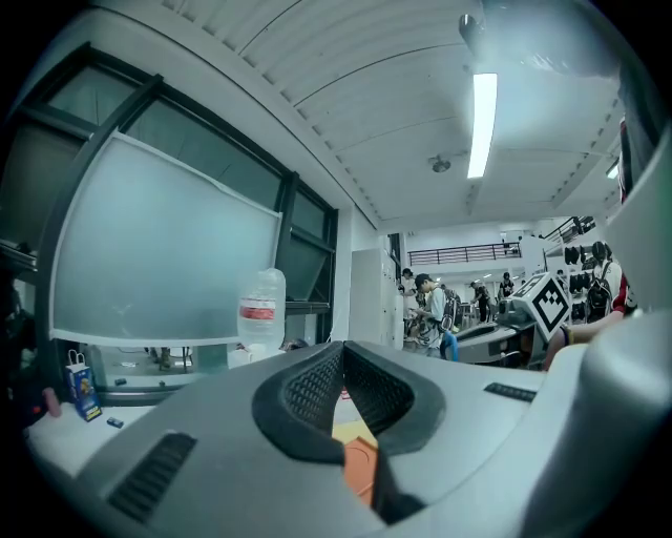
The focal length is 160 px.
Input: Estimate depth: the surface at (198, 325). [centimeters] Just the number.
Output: 87.7
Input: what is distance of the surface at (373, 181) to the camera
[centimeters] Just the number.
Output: 214.0
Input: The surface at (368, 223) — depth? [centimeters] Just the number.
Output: 289.5
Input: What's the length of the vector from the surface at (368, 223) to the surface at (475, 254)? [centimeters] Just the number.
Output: 660.9
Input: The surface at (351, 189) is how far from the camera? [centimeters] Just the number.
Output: 218.6
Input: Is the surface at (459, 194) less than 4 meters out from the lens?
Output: Yes
